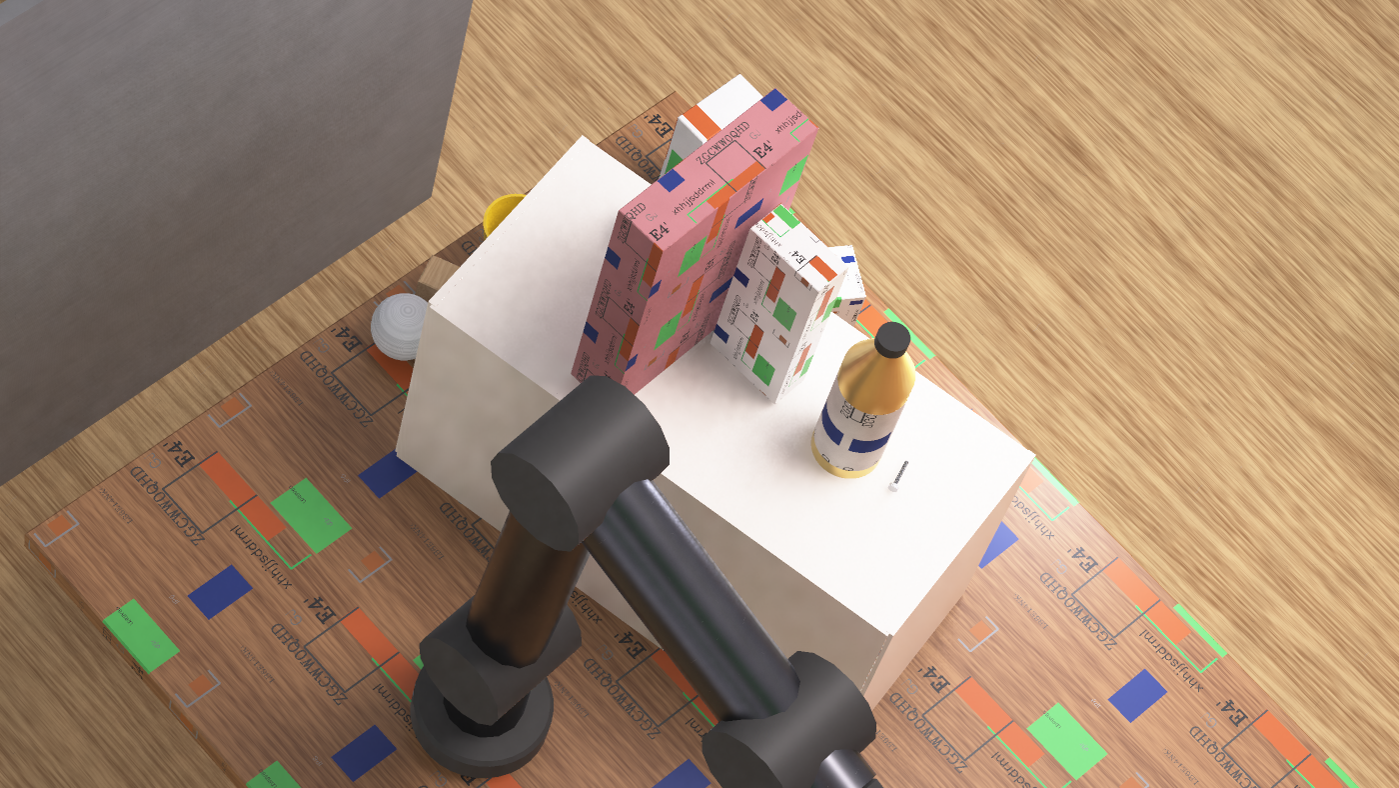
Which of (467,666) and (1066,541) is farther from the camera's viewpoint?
(1066,541)

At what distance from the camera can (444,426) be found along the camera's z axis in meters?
3.75

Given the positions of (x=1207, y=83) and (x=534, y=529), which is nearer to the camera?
(x=534, y=529)

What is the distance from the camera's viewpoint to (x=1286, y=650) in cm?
463.0

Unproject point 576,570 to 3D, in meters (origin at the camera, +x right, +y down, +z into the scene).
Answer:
(-0.106, 0.152, 3.375)

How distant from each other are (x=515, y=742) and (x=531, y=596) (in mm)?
321

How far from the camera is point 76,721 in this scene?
14.183 ft

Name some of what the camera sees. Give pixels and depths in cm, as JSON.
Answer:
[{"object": "ball", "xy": [399, 325], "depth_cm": 385.0}, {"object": "box", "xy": [778, 303], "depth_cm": 349.5}]

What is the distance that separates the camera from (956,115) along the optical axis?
492.3cm

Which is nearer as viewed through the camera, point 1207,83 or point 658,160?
point 658,160

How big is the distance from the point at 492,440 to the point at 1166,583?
1.22 meters

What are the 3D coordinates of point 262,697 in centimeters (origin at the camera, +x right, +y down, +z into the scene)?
(-41.3, 28.7, 370.1)

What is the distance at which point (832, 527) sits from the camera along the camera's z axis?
355.9 centimetres

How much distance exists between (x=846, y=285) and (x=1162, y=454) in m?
0.96

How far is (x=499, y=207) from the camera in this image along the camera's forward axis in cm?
393.4

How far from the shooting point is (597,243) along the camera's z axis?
366.3 centimetres

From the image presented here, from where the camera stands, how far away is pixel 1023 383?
15.576 ft

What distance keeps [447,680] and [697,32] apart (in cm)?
152.7
